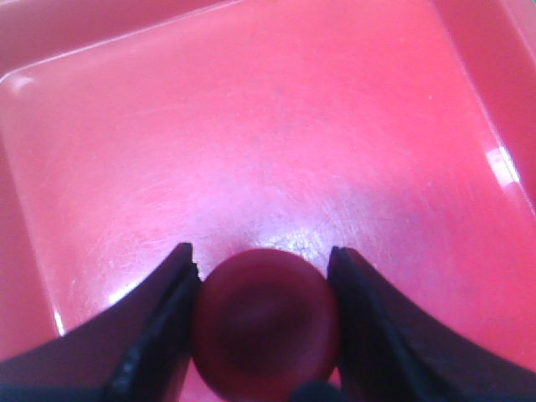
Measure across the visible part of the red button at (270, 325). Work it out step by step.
Actual span ≈ 3.7 cm
Opposite edges: (192, 325), (338, 325)
Span in the image = 338 - 192 = 146 px
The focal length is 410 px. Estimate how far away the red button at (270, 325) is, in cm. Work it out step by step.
Distance from the camera = focal length × actual span / span in the image = 410 × 3.7 / 146 = 10.4 cm
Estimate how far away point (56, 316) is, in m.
0.173
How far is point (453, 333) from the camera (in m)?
0.077
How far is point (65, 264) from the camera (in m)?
0.178
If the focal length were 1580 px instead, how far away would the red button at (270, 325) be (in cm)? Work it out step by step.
Distance from the camera = focal length × actual span / span in the image = 1580 × 3.7 / 146 = 40.0 cm
